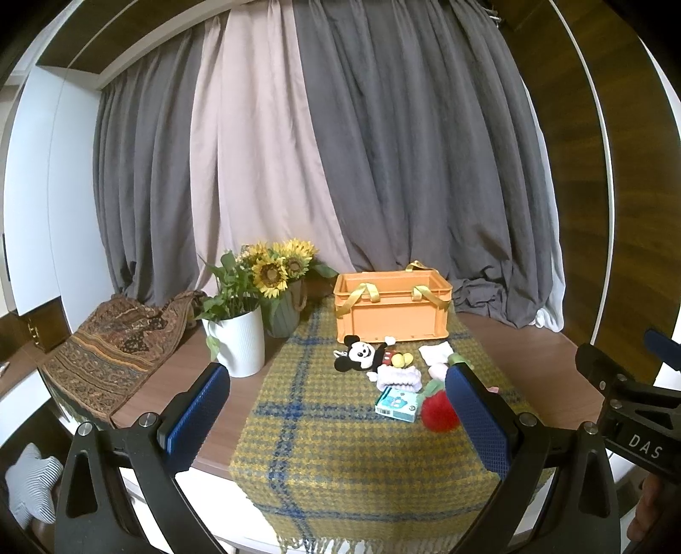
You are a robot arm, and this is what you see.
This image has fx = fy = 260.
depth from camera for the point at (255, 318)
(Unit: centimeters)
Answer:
53.5 centimeters.
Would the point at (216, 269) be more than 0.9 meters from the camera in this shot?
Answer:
No.
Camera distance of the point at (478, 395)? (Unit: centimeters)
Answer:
8.1 centimeters.
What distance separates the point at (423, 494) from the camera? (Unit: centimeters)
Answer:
26.1 centimeters.
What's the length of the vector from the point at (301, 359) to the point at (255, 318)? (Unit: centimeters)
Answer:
15.0 centimeters.
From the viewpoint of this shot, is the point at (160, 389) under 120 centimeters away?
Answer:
Yes.
